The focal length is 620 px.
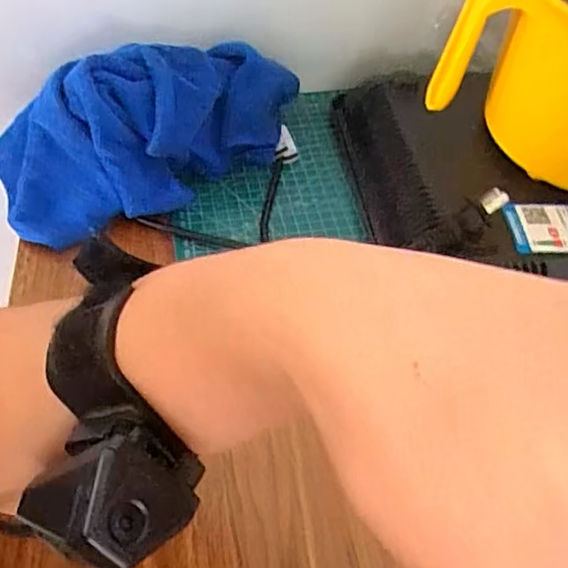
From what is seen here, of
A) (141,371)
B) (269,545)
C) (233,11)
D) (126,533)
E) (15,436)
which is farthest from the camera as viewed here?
(233,11)

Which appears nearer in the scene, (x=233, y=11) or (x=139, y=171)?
(x=139, y=171)

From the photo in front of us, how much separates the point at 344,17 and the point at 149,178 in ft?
0.829

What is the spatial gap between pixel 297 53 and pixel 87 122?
25.9 centimetres

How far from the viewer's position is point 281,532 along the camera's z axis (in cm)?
33.4

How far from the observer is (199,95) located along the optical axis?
1.548ft

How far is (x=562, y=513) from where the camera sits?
0.108 meters

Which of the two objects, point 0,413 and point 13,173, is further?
point 13,173

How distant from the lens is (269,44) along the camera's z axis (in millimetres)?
596

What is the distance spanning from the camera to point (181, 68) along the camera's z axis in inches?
18.08

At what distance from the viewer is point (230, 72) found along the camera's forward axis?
48.7cm

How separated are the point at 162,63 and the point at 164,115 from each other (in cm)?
3.6

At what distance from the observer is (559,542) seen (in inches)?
4.26

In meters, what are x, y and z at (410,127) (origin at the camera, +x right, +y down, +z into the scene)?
(0.116, -0.145, 0.573)

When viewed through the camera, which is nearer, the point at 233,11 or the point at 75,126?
the point at 75,126

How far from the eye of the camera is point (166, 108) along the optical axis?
458mm

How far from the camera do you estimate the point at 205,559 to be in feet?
1.065

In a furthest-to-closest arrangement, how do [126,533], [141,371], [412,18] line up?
[412,18] > [141,371] > [126,533]

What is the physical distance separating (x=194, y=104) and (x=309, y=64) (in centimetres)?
20.7

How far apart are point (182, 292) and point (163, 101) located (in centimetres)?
31.1

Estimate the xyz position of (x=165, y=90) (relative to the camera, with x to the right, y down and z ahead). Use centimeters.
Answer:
(-8.7, -14.2, 45.6)

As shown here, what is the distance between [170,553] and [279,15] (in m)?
0.440

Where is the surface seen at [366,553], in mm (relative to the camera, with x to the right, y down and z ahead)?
(43, 142, 326)
